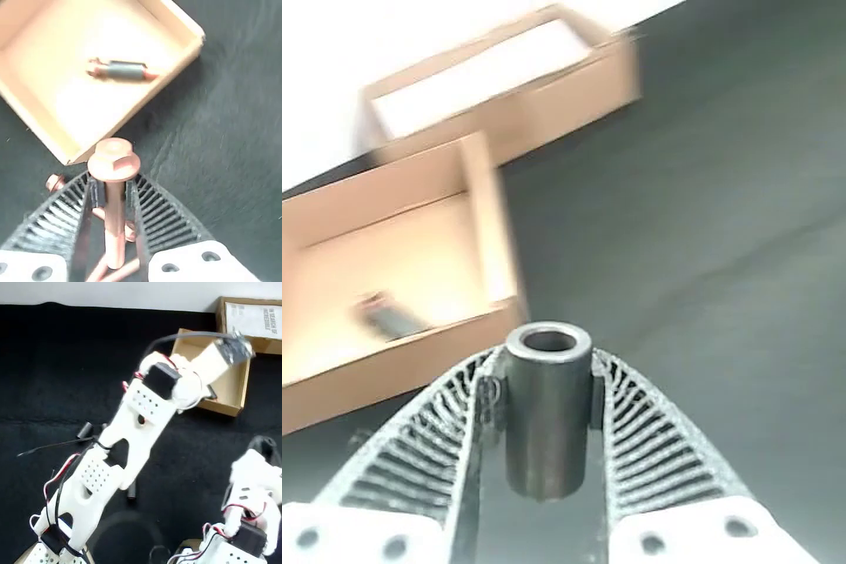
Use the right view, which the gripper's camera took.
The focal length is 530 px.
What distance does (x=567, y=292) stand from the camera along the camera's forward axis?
0.966 ft

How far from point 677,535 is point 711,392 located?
166 mm

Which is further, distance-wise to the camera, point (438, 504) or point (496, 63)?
point (496, 63)

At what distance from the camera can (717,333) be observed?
251 millimetres

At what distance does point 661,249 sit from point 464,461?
22.3 centimetres

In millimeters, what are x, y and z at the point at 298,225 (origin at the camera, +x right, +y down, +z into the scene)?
(-179, -38, 362)

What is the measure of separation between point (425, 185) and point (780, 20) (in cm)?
32.1

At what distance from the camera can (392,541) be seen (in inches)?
2.87

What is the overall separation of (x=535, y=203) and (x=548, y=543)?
21.3 cm

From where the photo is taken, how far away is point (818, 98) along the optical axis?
1.160 feet

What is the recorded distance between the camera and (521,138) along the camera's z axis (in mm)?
382

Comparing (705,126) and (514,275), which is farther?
(705,126)

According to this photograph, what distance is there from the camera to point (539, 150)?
0.395 metres

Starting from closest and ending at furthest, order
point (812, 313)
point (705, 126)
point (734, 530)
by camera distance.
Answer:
point (734, 530) → point (812, 313) → point (705, 126)

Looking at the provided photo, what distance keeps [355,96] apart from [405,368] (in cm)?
27.2

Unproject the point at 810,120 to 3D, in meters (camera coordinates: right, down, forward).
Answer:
(0.159, -0.104, 0.340)

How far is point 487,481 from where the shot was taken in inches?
9.08

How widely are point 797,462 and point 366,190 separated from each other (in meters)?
0.299

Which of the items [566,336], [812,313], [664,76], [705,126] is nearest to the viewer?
[566,336]

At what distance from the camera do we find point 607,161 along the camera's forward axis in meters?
0.367

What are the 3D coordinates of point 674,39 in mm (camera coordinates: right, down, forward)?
(96, -210, 460)

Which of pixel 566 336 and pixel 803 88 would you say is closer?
pixel 566 336

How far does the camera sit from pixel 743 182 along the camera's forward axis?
0.317 m
